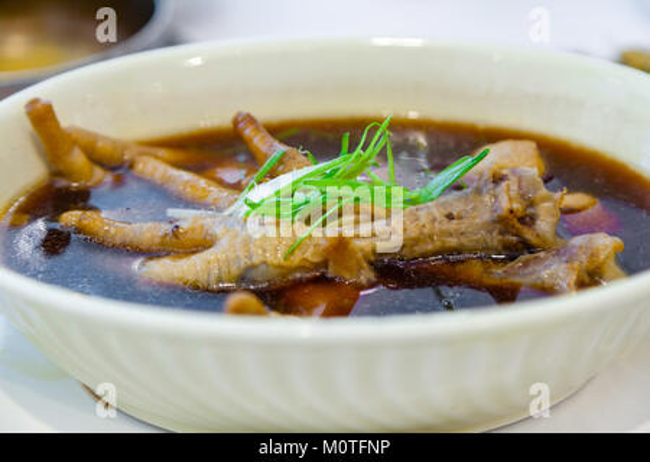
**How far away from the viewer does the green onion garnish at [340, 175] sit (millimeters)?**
315 millimeters

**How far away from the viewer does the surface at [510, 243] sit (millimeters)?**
302 millimeters

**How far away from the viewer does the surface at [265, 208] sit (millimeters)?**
302 millimeters

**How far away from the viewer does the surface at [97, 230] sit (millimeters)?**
314 millimeters

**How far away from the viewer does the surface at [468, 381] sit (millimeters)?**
238 millimeters

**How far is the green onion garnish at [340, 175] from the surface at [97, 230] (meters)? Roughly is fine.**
0.07 meters

